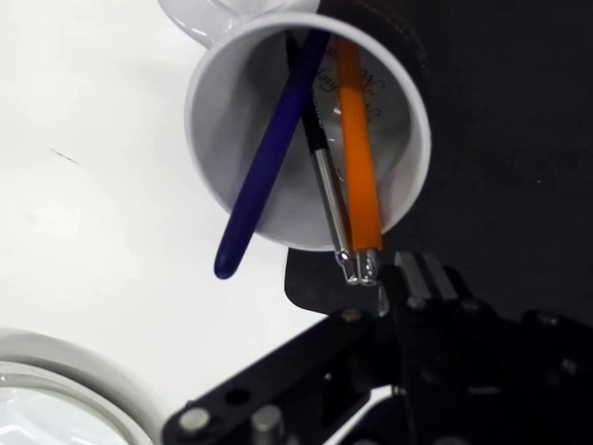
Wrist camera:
Operator: Along the viewing direction, how far away is the point seen at column 294, row 172, in centimeters?
Robot: Its depth is about 20.2 cm.
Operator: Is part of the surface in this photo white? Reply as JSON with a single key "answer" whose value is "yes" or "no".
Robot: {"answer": "yes"}
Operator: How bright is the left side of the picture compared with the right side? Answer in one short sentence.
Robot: The left side is much brighter than the right side.
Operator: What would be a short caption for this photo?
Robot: Pens in a mug
